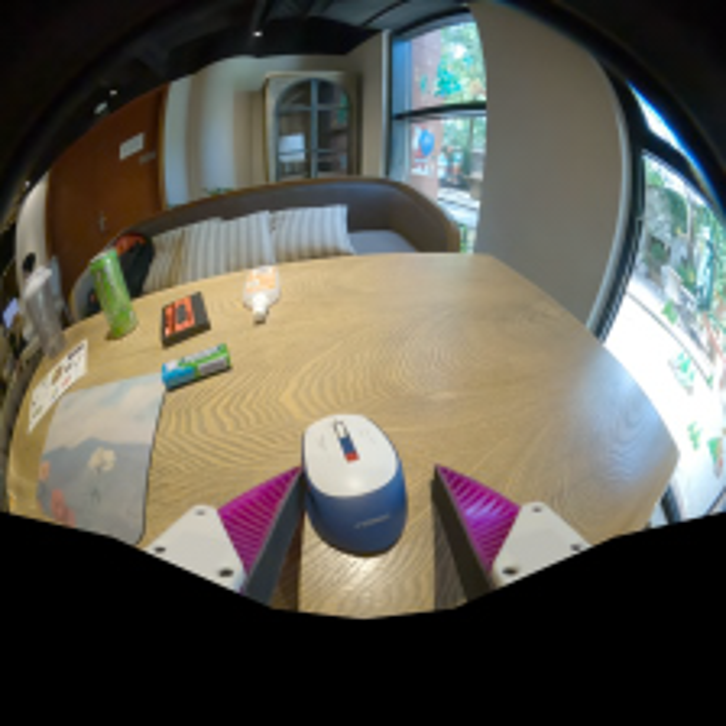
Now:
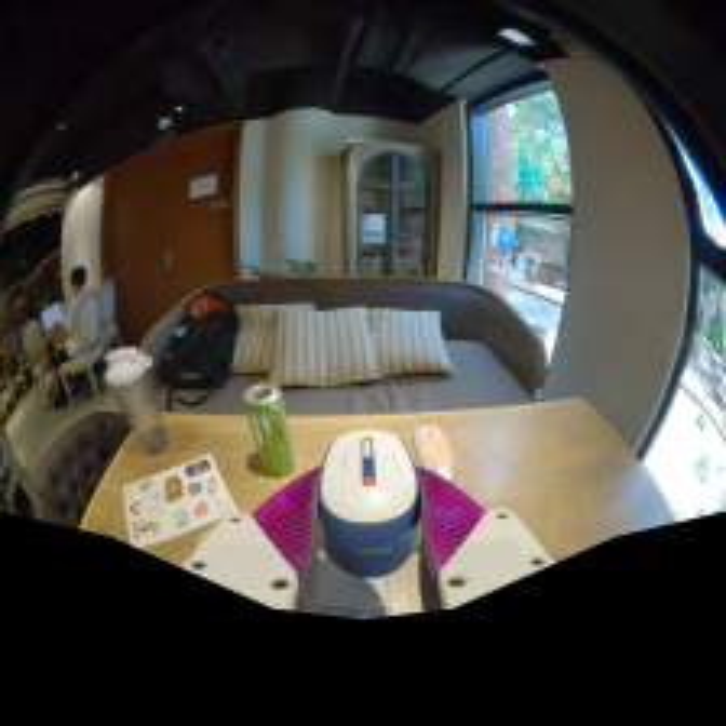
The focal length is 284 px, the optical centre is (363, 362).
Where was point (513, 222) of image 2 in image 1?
[434, 125]
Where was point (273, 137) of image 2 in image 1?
[196, 88]
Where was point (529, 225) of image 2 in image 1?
[450, 126]
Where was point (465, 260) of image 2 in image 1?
[386, 166]
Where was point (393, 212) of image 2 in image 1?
[312, 130]
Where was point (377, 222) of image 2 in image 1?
[296, 141]
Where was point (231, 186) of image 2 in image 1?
[157, 139]
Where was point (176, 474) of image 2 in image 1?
[62, 363]
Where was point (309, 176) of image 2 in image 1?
[230, 113]
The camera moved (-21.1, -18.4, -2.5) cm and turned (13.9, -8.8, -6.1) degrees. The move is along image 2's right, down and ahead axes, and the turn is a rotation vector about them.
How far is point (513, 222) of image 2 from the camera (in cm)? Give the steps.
Same point in image 1: (434, 125)
Lens distortion: too large to triangulate
Depth ≈ 160.9 cm
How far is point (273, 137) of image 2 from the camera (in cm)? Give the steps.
Same point in image 1: (196, 88)
Lens distortion: too large to triangulate
Depth ≈ 208.3 cm
